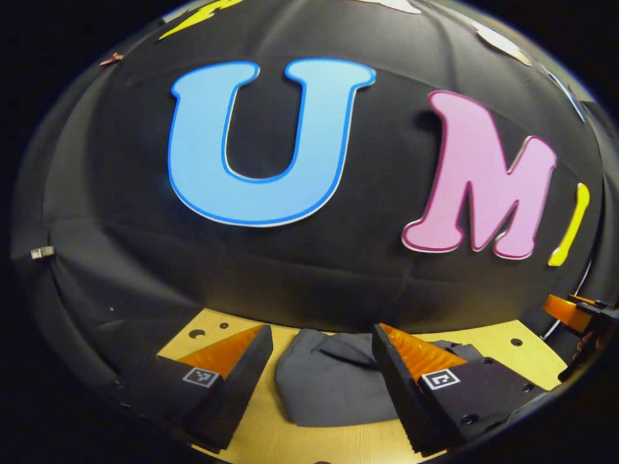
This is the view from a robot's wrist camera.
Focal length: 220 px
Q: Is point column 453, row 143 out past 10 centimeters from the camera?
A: Yes
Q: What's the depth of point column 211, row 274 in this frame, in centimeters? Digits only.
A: 40.8
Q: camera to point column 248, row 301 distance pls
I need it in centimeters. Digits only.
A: 44.2
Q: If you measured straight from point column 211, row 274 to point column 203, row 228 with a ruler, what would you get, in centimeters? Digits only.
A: 12.8
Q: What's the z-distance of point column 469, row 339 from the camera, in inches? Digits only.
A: 16.0
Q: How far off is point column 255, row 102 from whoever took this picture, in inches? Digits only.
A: 9.9
